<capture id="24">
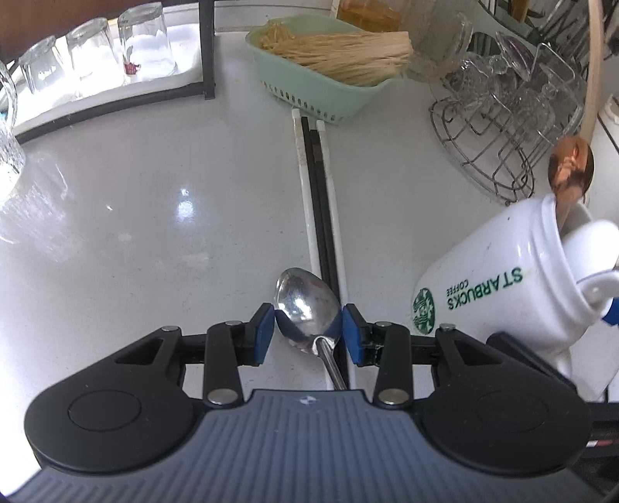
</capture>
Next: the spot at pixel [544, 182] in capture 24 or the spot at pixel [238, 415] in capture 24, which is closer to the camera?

In the depth comparison of the spot at pixel [544, 182] in capture 24 and the spot at pixel [238, 415] in capture 24, the closer one is the spot at pixel [238, 415] in capture 24.

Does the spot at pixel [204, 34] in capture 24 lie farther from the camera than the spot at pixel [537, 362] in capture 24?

Yes.

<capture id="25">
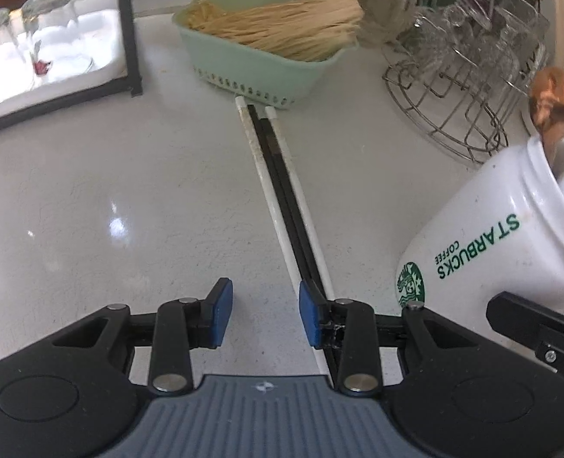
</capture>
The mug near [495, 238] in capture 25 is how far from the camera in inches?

Along the camera's viewing axis, the mug near [495, 238] in capture 25 is 4.6 inches out.

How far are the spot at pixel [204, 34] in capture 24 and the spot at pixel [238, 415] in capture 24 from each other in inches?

As the crow flies, the spot at pixel [204, 34] in capture 24 to the spot at pixel [238, 415] in capture 24 is 10.5 inches.

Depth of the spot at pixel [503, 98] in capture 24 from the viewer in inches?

Measured from the camera, the spot at pixel [503, 98] in capture 24 is 10.1 inches away.

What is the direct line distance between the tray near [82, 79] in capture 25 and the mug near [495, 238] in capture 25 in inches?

The vector from the tray near [82, 79] in capture 25 to the mug near [495, 238] in capture 25 has a length of 11.9 inches.

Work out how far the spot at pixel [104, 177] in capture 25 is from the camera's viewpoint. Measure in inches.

The spot at pixel [104, 177] in capture 25 has a depth from the camera of 7.8 inches.

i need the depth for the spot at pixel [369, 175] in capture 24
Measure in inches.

Measured from the camera, the spot at pixel [369, 175] in capture 24 is 9.6 inches away.

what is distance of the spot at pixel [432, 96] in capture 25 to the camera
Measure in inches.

The distance between the lens and the spot at pixel [432, 96] in capture 25 is 12.7 inches.

